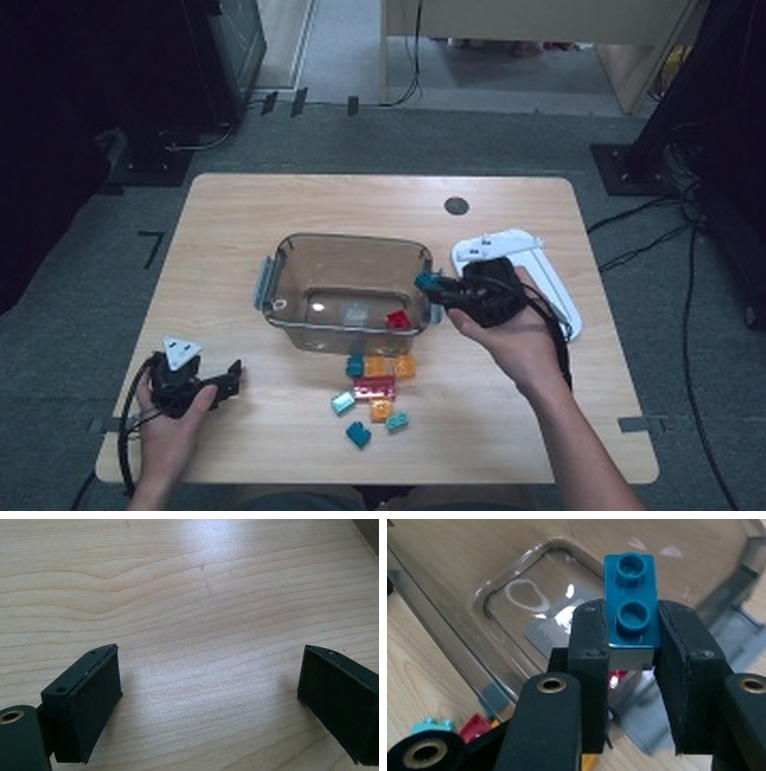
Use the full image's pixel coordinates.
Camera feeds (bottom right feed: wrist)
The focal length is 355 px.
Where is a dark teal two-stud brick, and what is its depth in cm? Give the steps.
Pixel: (630, 610)
Edge pixels: (605, 601), (658, 601)
Size in pixels = 658 − 605 = 53 px
Actual size ≈ 1.6 cm
Depth = focal length × actual size ÷ size in pixels = 355 × 1.6 ÷ 53 = 10.7 cm
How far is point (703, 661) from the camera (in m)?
0.074
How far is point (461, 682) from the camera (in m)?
0.299
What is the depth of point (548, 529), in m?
0.374
